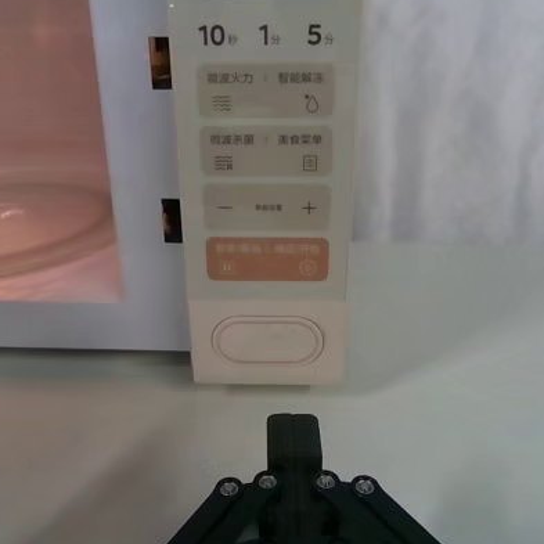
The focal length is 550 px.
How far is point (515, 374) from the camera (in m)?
0.323
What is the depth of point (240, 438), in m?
0.275
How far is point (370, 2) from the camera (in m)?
0.494
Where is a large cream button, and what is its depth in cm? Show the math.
Pixel: (266, 341)
Endpoints: (212, 340), (323, 340)
Size in pixels = 323 - 212 = 111 px
Actual size ≈ 5.7 cm
Depth = focal length * actual size / size in pixels = 550 * 5.7 / 111 = 28.2 cm
